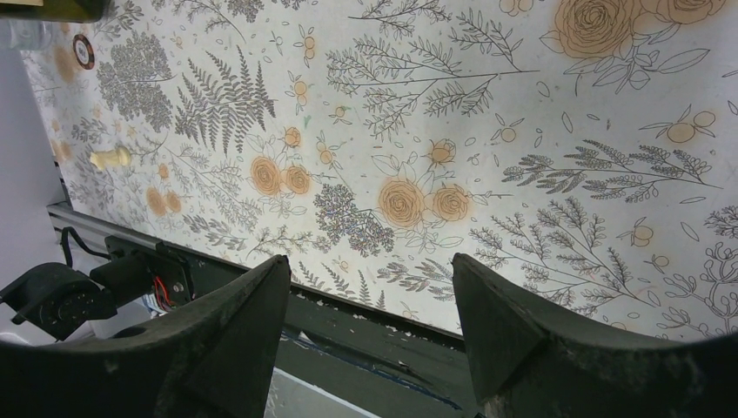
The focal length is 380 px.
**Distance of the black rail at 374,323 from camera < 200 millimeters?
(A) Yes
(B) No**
(B) No

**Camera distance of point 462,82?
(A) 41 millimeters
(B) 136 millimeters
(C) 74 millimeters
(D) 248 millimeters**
(D) 248 millimeters

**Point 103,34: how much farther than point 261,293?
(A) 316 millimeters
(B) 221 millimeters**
(A) 316 millimeters

